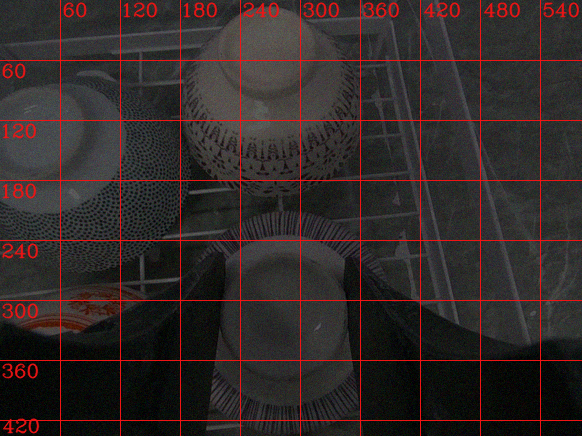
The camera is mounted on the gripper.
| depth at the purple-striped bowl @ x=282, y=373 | 132 mm |
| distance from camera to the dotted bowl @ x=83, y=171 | 167 mm |
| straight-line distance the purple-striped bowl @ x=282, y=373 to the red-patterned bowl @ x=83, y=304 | 99 mm |
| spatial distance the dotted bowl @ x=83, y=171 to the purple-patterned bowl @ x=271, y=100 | 96 mm |
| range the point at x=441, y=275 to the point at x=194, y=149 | 158 mm |
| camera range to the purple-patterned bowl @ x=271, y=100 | 174 mm |
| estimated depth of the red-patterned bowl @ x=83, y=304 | 163 mm |
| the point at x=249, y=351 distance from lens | 134 mm |
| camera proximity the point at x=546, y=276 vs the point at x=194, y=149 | The point at x=194, y=149 |
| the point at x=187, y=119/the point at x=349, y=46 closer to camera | The point at x=187, y=119 |
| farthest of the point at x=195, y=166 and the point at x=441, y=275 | The point at x=195, y=166 |
